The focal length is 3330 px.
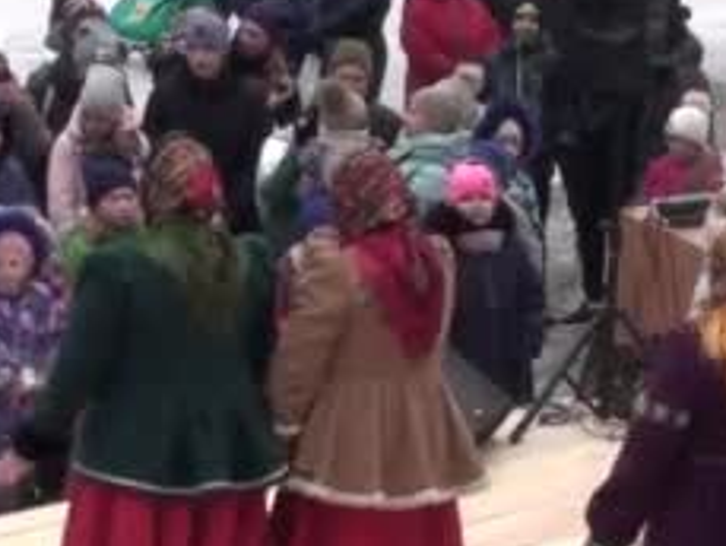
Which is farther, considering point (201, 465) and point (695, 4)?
point (695, 4)

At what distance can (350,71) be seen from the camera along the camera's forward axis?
528 inches

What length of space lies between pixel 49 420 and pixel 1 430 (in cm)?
265

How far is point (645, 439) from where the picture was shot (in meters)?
7.44

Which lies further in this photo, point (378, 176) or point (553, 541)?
point (553, 541)

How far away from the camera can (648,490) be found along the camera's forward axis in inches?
294

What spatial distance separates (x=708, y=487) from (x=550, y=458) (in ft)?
11.9

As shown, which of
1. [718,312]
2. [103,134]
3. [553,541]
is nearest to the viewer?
[718,312]

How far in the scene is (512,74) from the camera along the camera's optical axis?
49.6ft

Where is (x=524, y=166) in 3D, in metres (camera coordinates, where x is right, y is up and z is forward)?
(0.64, 0.42, 13.22)

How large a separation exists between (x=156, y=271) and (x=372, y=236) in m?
0.57

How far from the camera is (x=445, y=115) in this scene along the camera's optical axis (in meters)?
12.5

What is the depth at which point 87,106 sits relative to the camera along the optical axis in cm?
1231

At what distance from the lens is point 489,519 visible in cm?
1047

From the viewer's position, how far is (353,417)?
27.0 feet

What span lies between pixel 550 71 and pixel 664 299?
3.17 meters

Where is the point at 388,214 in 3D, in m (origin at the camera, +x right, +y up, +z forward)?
(0.06, 0.14, 8.13)

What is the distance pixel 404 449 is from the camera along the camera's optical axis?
8.32 metres

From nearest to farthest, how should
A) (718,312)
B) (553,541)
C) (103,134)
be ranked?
(718,312), (553,541), (103,134)

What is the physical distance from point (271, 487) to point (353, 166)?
0.82 meters

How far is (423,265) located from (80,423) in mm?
922

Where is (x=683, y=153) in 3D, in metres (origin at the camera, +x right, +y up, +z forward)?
(1.22, 0.45, 12.69)

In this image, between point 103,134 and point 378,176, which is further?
point 103,134
